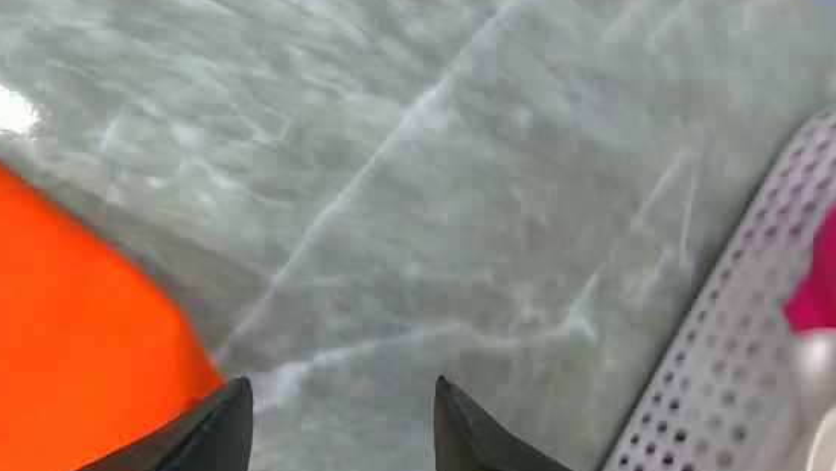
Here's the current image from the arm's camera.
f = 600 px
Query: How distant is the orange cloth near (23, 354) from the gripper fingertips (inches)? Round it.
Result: 4
